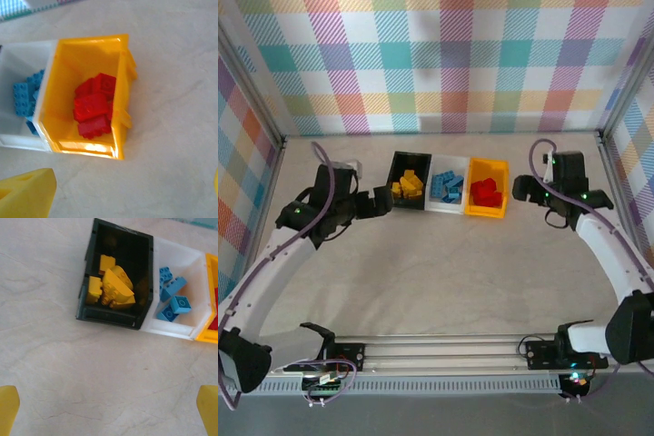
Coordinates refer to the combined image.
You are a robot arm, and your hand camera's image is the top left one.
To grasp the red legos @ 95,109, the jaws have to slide left.
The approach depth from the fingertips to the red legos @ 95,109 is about 17.7 centimetres.
